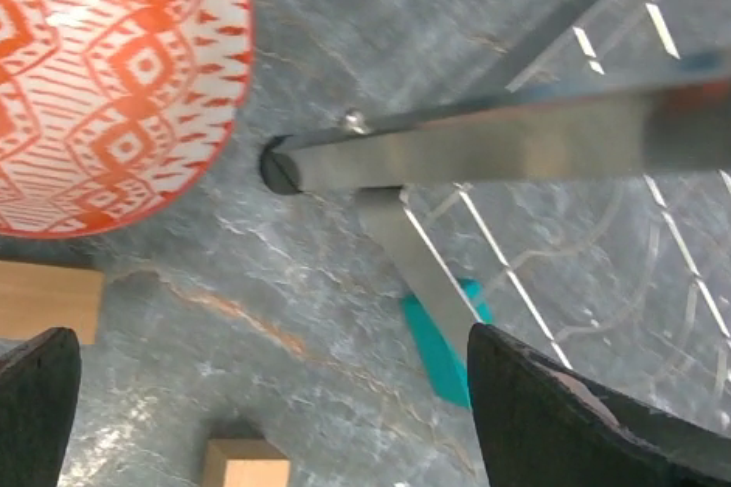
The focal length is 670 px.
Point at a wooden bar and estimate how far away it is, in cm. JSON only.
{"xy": [14, 298], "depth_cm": 20.8}
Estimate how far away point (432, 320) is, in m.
0.27
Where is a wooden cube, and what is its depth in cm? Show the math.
Pixel: (247, 483)
Edge pixels: (200, 476), (287, 486)
Apparent span = √((287 - 200)² + (486 - 476)²) = 88 px
True span ≈ 3.3 cm
Distance = focal length × true span / apparent span = 670 × 3.3 / 88 = 25.1 cm
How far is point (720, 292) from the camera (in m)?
0.37
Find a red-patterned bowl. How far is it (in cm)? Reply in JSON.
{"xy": [14, 41], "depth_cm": 21.6}
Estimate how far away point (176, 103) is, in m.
0.22
